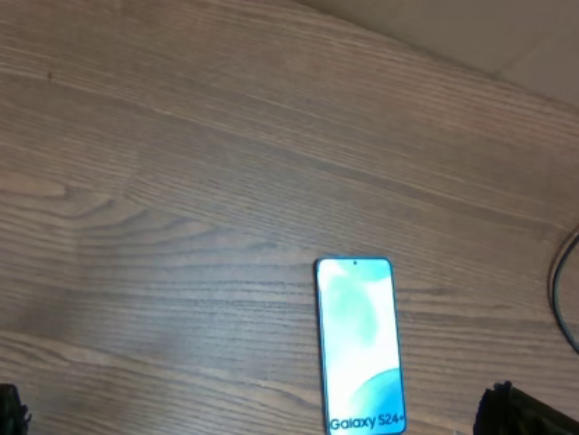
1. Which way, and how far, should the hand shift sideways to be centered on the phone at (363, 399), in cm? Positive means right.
+10.6
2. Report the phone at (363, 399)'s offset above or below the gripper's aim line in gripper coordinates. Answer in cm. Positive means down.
+21.7
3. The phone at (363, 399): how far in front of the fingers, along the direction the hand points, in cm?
22.7
